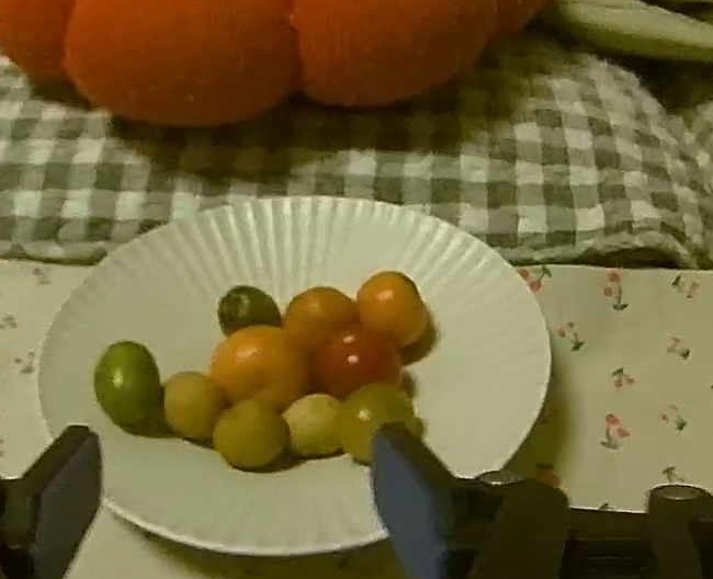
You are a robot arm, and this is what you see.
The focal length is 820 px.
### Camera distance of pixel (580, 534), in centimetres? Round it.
9cm

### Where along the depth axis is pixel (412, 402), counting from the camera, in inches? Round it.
14in

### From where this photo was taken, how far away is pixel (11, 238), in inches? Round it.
17in

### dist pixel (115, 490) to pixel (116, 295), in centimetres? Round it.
12cm

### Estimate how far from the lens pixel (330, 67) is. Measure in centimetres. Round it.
41cm

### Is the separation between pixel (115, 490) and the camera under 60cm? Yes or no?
Yes

